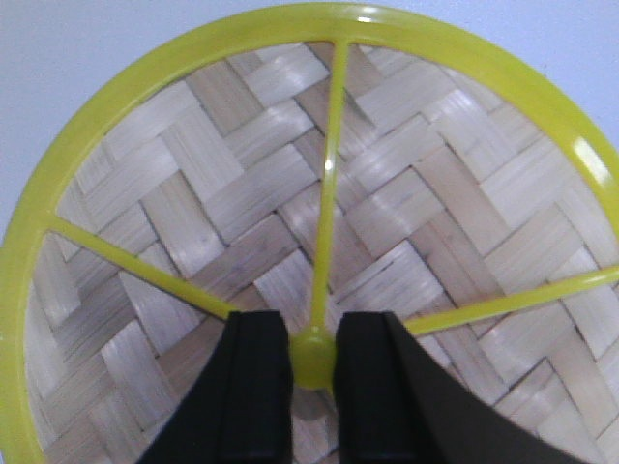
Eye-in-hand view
(1) In three-dimensional space, how far apart are the spot at pixel (120, 211) and the spot at pixel (429, 188)? Round it.
Solution: Best guess: 9cm.
(2) How distant is the spot at pixel (81, 275) from the spot at pixel (334, 184)? Round it.
Solution: Around 8cm.
(3) Between the spot at pixel (481, 408) and the spot at pixel (338, 180), which is at greater depth?
Solution: the spot at pixel (338, 180)
(4) How far away from the viewer does the spot at pixel (426, 159) sit? Round it.
Solution: About 15cm from the camera.
(5) Length of the straight line joining the spot at pixel (338, 180) and the spot at pixel (426, 159)? Round it.
Solution: Looks like 3cm.
